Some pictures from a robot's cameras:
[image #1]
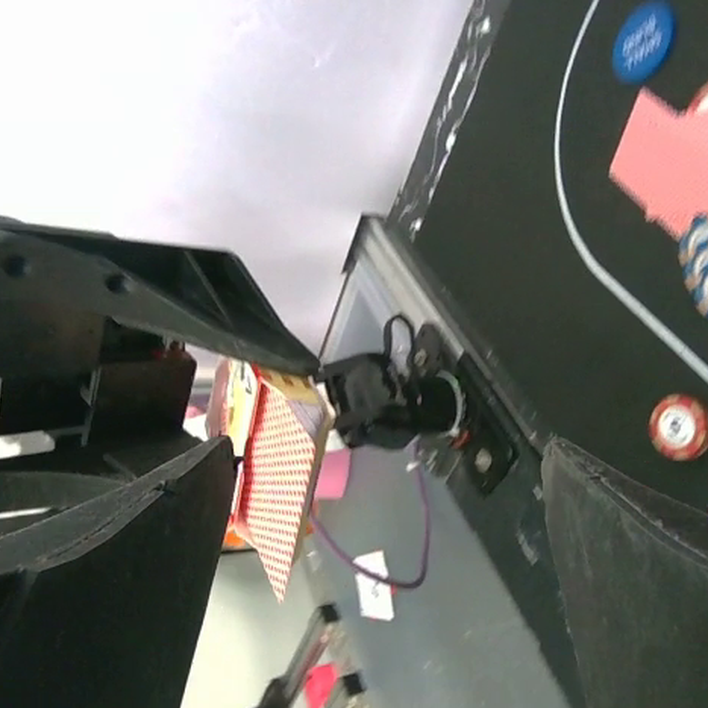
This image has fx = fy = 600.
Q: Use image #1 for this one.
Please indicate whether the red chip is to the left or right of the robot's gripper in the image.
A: Right.
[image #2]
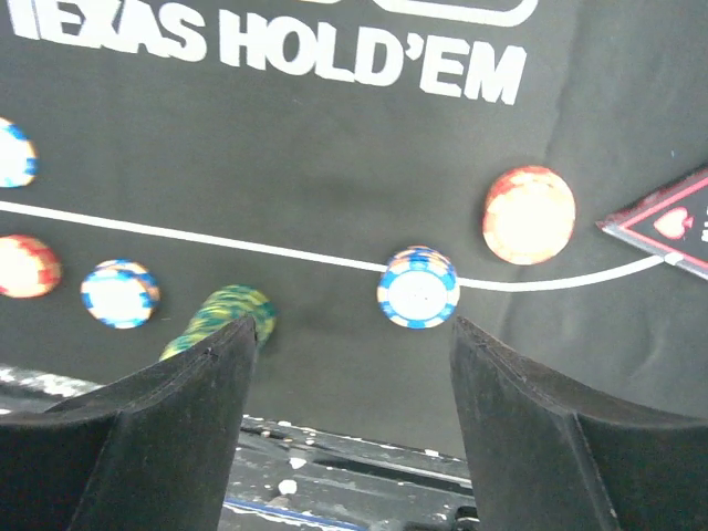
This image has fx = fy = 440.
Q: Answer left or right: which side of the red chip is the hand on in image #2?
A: Left.
